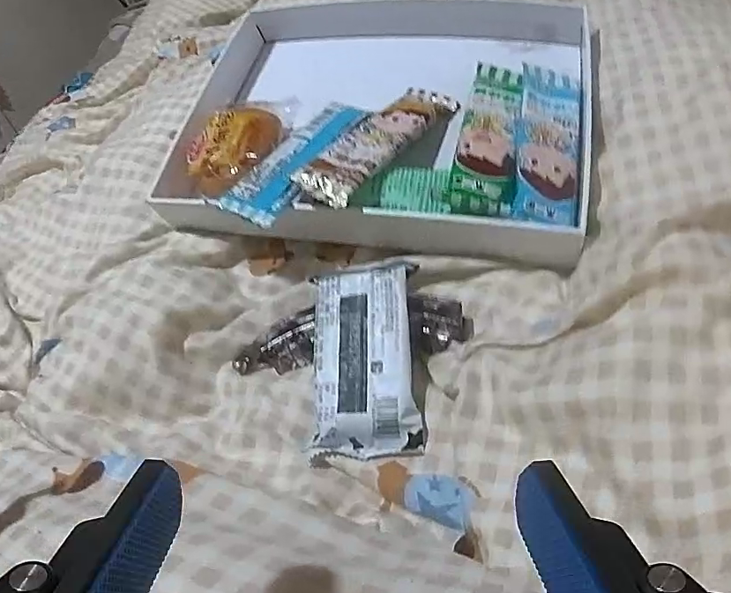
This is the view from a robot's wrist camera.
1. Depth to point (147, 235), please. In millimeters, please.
It's 343 millimeters away.
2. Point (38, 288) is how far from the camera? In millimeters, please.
About 362 millimeters from the camera.
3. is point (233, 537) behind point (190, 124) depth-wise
No.
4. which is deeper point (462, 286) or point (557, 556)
Point (462, 286) is further away.
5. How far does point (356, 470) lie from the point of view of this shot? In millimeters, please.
Point (356, 470) sits about 235 millimeters away.
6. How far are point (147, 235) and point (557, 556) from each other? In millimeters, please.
About 326 millimeters apart.
